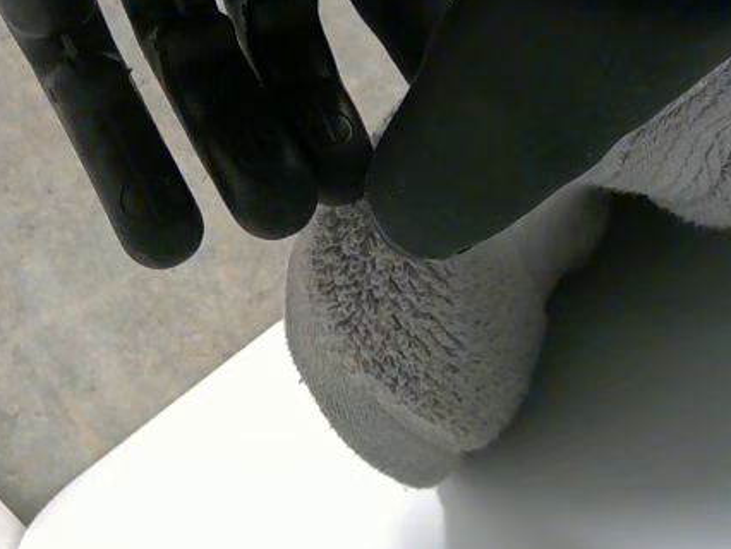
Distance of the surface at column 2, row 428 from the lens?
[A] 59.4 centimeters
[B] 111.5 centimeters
A

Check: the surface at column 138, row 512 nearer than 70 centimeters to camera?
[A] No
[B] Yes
B

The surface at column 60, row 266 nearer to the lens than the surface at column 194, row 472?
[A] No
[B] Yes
A

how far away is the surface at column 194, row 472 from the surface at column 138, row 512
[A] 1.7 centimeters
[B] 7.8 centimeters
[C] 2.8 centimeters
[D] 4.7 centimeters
D

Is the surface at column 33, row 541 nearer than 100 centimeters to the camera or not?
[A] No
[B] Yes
B

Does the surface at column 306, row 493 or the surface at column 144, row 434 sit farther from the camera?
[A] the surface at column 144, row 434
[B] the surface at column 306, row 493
A

